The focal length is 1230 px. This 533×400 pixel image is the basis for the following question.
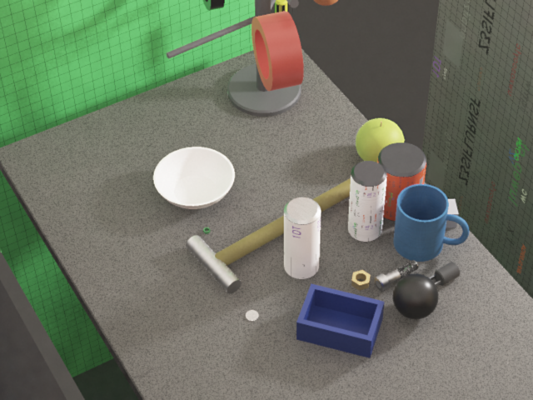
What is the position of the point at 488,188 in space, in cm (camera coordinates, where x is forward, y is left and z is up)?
(253.4, -45.8, 2.3)

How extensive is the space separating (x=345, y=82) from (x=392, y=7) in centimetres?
36.3

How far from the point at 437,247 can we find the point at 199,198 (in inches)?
15.30

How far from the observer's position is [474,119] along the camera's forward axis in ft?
8.126

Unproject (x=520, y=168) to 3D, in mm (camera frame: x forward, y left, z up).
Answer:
(2392, -496, 61)

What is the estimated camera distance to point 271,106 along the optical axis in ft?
6.885

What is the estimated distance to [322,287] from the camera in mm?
1795

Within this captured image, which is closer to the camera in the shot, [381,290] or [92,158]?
[381,290]

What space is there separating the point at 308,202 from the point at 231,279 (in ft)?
0.545

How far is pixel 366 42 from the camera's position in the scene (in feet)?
11.595

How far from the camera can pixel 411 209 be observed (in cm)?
190.0

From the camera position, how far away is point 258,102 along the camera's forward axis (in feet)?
6.910

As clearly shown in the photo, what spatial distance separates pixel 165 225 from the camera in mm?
1937

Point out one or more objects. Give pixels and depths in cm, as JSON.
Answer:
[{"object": "ball", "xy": [415, 296], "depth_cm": 176.0}]

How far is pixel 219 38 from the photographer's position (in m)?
2.305

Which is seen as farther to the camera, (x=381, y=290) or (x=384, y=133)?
(x=384, y=133)

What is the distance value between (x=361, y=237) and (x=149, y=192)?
0.354 meters

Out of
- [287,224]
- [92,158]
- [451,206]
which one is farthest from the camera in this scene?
[92,158]
